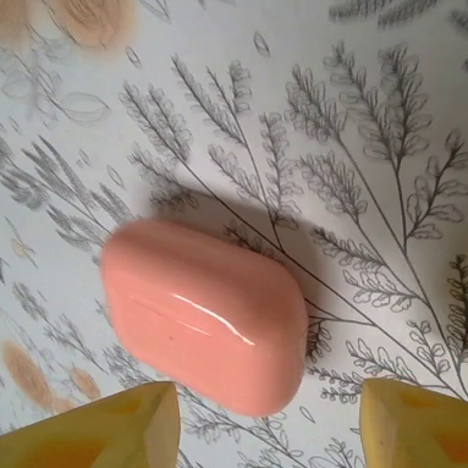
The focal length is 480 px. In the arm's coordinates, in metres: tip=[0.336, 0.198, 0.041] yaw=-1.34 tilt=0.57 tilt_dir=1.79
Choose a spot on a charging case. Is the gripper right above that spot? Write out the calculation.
Charging case: pixel (205, 312)
Where the gripper would land: (305, 357)
Error right in the picture ≈ -0.020 m
Error up in the picture ≈ 0.010 m
Picture right, in the arm's axes = (cos(yaw), sin(yaw)) = (cos(-1.34), sin(-1.34)) = (0.229, -0.973)
Picture up, in the arm's axes = (-sin(yaw), cos(yaw)) = (0.973, 0.229)
Move = error right × picture right + error up × picture up = -0.020 × (0.229, -0.973) + 0.010 × (0.973, 0.229) = (0.005, 0.022) m
Target = tip + move = (0.336, 0.198) + (0.005, 0.022) = (0.341, 0.220) m
Distance to move = √(0.005² + 0.022²) = 0.023 m
Lined up (within 0.02 m)? 0.023 ≥ 0.02, so no
